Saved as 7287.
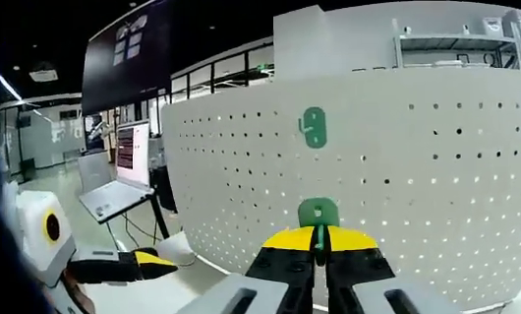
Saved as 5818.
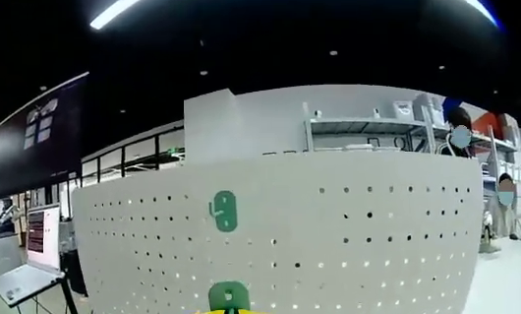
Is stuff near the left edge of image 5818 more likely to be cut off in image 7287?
no

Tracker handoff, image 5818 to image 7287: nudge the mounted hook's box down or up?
up

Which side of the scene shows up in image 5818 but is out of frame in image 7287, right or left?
right

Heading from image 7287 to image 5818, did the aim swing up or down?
up

